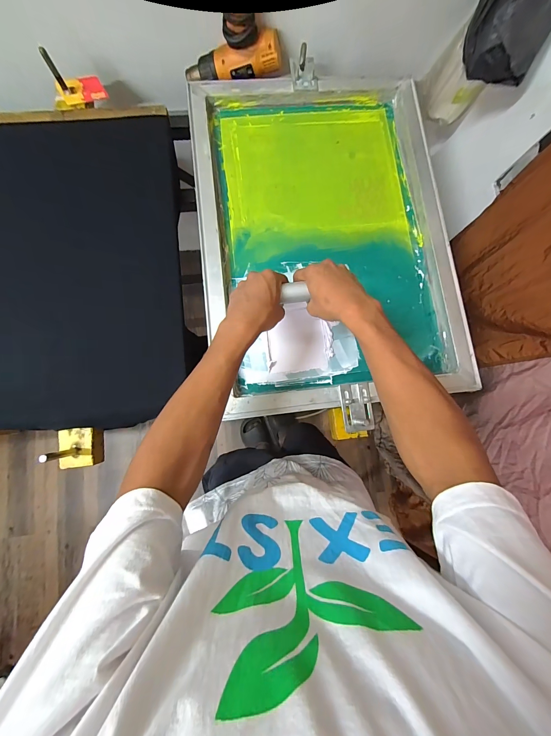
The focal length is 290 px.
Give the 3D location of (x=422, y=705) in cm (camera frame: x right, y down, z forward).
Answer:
(7.8, 17.9, 15.4)

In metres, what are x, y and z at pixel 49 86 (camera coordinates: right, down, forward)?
(-0.491, -0.609, 0.629)

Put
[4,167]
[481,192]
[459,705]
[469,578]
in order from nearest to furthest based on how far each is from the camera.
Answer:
[459,705], [469,578], [4,167], [481,192]

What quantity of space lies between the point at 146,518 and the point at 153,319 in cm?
46.4

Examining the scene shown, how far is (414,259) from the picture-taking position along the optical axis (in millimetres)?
566

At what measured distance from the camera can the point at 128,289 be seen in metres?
0.575

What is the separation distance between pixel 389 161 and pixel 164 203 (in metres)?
0.464

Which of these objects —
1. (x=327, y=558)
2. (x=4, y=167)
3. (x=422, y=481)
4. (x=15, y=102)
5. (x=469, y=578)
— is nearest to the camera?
(x=469, y=578)

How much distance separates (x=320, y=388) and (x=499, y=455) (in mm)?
424

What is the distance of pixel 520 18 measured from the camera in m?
0.506

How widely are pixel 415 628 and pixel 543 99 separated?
0.911 m

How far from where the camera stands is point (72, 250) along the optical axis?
0.480 m

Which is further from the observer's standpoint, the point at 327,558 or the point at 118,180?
the point at 118,180

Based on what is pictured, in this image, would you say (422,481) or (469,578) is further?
(422,481)

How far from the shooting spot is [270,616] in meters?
0.211

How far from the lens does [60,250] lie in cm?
46.1

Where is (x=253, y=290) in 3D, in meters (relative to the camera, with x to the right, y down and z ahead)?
(-0.029, -0.100, 0.376)

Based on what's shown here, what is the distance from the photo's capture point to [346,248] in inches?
22.08

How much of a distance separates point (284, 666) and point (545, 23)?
0.987 m

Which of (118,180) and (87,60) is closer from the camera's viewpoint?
(118,180)

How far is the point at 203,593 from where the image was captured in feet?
0.741

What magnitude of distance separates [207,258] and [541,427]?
671 mm

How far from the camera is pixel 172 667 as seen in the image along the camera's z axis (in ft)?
0.585
